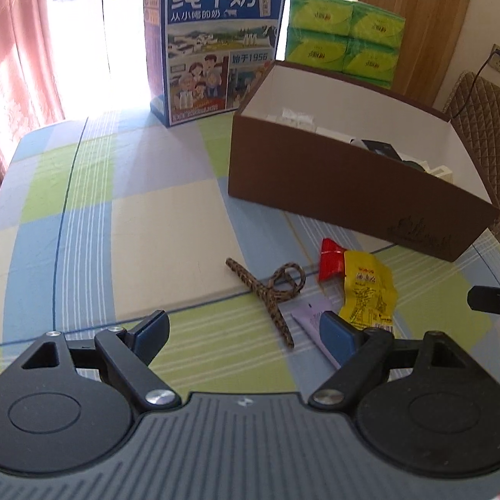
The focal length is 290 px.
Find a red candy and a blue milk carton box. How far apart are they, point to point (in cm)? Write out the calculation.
Red candy: pixel (332, 254), depth ≈ 30.9 cm
Blue milk carton box: pixel (209, 51), depth ≈ 38.7 cm
Gap across the image ≈ 36.2 cm
Depth gap = 38.7 − 30.9 = 7.8 cm
Straight-line distance = √(gap across the image² + depth gap²) = √(36.2² + 7.8²) = 37.0 cm
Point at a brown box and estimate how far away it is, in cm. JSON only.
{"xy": [311, 174], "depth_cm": 30.8}
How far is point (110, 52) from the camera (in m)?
1.122
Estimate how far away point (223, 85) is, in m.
0.458
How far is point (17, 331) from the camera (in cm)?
23.1
